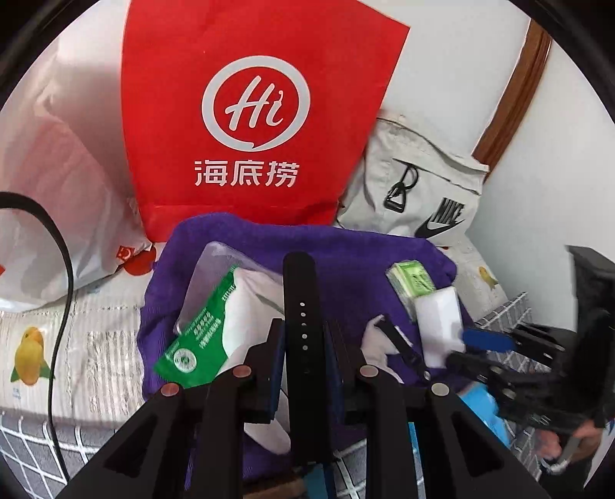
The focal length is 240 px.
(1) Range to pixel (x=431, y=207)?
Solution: 28.5 cm
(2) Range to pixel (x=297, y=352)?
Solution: 10.7 cm
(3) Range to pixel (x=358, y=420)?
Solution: 6.6 cm
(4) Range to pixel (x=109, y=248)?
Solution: 17.4 cm
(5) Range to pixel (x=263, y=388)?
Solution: 7.3 cm
